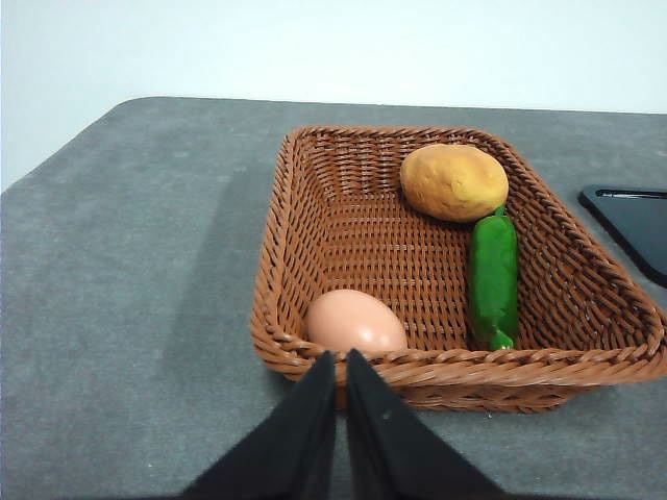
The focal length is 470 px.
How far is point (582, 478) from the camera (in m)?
0.22
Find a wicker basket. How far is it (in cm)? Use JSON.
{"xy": [312, 209], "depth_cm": 36.8}
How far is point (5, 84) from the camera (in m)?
0.68
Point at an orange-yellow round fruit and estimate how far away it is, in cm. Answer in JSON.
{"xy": [454, 181], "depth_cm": 35.0}
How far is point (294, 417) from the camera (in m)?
0.09
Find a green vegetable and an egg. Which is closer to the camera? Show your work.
Green vegetable: at (493, 279), depth ≈ 29.0 cm
Egg: at (354, 324), depth ≈ 23.5 cm
Comparison: 23.5 < 29.0
Closer: egg
